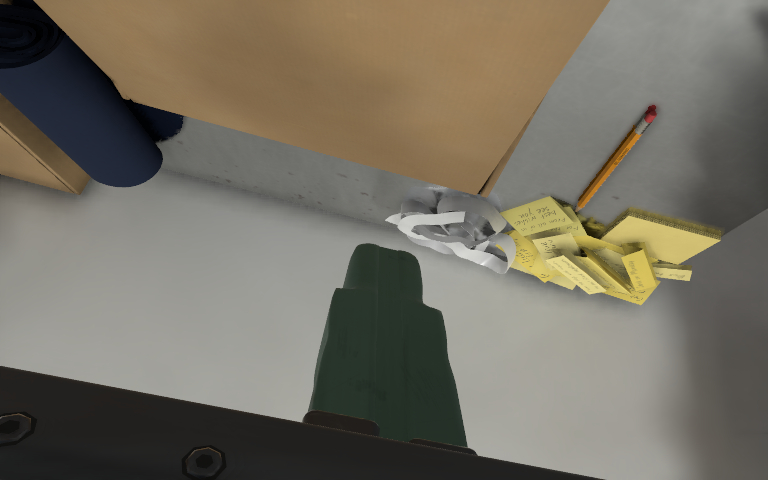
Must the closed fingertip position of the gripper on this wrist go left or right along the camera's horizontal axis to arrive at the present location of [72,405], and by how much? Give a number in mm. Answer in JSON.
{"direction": "left", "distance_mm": 35}

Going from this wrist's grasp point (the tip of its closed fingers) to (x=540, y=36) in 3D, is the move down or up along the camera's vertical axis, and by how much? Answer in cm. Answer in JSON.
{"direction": "up", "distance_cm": 10.4}

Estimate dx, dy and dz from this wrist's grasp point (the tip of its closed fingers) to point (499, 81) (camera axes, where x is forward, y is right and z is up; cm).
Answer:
(11.4, 6.4, 9.7)

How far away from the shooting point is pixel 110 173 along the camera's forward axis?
0.635 metres

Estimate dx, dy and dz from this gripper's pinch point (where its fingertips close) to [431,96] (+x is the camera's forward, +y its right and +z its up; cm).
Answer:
(14.9, 3.0, 9.9)

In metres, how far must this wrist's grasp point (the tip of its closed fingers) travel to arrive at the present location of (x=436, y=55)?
0.155

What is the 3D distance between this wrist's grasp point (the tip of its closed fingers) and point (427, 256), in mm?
580

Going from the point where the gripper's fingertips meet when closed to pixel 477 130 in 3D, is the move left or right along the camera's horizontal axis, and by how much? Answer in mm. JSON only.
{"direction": "right", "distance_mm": 64}

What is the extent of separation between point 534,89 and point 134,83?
0.332 m

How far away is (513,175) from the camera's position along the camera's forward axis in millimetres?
537

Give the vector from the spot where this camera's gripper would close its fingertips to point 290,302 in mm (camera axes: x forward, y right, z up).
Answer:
(541, -131, -78)

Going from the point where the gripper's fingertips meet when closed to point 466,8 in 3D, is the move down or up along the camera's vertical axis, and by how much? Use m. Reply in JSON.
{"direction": "up", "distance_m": 0.115}

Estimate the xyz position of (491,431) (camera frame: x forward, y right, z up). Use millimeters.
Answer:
(634, 139, -248)

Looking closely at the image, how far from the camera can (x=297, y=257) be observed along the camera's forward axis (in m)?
0.721

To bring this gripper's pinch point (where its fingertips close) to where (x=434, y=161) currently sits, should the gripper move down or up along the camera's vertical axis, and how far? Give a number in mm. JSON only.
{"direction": "up", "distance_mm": 75}

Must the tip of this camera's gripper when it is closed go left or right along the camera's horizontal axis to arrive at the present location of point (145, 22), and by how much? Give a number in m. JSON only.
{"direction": "left", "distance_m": 0.150}

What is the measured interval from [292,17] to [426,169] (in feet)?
0.614

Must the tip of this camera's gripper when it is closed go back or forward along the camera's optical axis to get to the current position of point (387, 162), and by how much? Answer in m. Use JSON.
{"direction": "forward", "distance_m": 0.275}

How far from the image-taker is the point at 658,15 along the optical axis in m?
0.330

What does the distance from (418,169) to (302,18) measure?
187 mm
